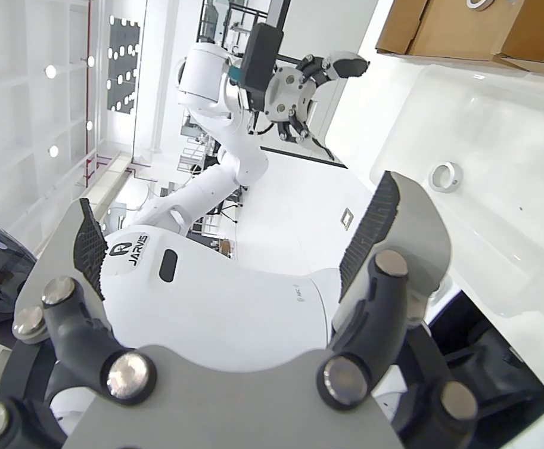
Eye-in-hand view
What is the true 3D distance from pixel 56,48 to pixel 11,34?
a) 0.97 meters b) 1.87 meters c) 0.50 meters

a)

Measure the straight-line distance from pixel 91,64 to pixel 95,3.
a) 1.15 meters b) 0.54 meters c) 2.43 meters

a)

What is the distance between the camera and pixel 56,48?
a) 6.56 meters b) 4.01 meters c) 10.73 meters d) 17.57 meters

b)

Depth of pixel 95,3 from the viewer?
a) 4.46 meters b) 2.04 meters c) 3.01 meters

a)

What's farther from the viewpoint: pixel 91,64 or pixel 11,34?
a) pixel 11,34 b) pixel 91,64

b)

